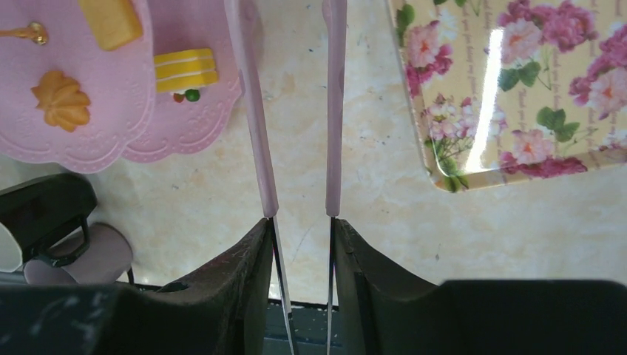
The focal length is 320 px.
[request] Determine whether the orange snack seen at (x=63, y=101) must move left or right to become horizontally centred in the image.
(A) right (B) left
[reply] (A)
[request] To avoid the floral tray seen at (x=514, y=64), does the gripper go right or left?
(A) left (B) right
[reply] (A)
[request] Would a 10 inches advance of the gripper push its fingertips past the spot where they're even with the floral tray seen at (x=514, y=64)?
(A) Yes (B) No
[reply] (A)
